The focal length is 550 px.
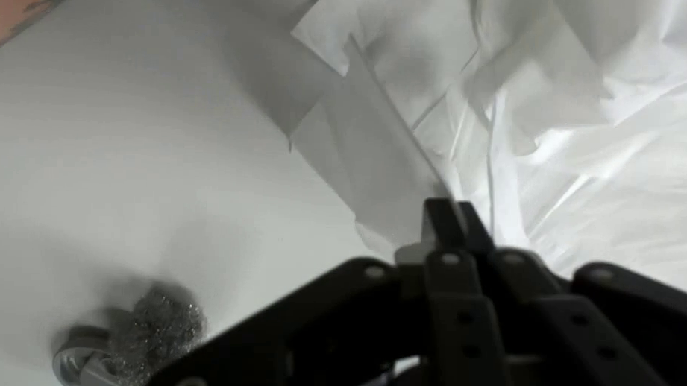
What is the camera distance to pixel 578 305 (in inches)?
4.02

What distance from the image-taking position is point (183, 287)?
0.42 meters

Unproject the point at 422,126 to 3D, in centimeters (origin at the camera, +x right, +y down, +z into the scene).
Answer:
(4.5, -3.8, 31.0)

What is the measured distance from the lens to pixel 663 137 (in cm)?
28.2

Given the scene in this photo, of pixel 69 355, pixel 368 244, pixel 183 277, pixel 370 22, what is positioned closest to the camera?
pixel 370 22

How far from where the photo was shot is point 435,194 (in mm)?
185

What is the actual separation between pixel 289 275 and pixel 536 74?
0.717 ft

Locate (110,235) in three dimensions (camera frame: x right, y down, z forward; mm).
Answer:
(-168, 30, 399)

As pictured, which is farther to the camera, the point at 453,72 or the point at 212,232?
the point at 212,232

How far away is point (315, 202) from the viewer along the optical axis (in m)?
0.35

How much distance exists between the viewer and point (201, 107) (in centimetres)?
32.9

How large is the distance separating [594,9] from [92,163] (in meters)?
0.31

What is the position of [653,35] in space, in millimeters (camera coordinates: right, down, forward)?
(114, -58, 197)

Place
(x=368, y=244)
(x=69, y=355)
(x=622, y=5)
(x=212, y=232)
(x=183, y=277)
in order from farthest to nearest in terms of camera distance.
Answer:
(x=69, y=355)
(x=183, y=277)
(x=212, y=232)
(x=368, y=244)
(x=622, y=5)

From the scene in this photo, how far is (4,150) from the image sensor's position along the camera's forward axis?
373 millimetres

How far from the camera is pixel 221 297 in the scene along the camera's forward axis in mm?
415

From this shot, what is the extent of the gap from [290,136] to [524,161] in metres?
0.14

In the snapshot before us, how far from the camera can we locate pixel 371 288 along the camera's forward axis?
115 millimetres

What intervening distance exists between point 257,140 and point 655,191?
23.0 centimetres

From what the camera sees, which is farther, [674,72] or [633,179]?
[633,179]

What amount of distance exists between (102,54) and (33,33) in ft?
0.14

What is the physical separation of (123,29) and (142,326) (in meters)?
0.23

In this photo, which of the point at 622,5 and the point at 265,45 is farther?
the point at 265,45
